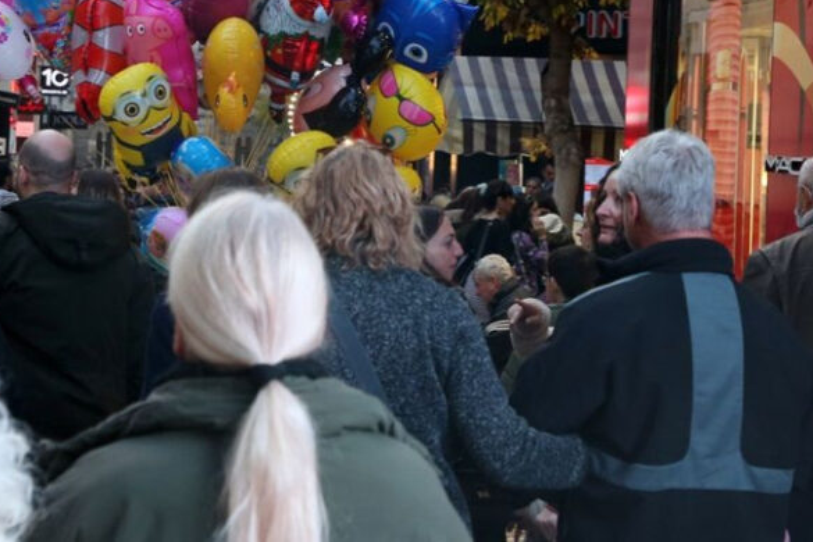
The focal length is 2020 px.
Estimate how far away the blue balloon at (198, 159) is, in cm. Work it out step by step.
Endpoints: (173, 165), (222, 149)
Actual size ≈ 31.9 cm
Apparent size = √((222 − 173)² + (165 − 149)²) = 52 px
Depth = focal length × actual size / apparent size = 2020 × 31.9 / 52 = 1239.2 cm
